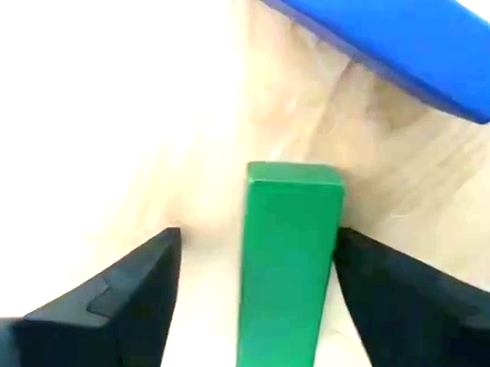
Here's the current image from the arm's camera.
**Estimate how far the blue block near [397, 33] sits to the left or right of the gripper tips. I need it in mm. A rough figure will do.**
22 mm to the right

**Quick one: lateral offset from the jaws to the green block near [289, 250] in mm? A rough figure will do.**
7 mm to the right

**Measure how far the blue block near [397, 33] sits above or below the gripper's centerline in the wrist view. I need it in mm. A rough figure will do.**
59 mm up

